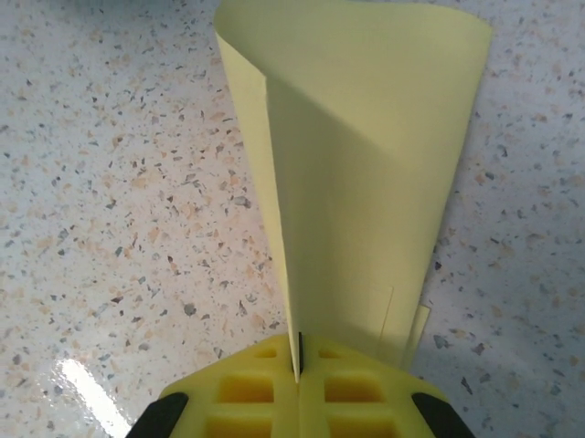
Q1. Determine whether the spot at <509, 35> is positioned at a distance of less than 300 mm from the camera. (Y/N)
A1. Y.

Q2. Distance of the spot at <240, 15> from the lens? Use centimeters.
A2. 14.4

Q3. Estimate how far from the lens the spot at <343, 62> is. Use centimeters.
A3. 12.8

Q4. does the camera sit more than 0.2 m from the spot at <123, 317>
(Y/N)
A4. N.

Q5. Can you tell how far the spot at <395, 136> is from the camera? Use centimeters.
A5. 11.7

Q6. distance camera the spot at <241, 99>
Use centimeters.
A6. 12.9

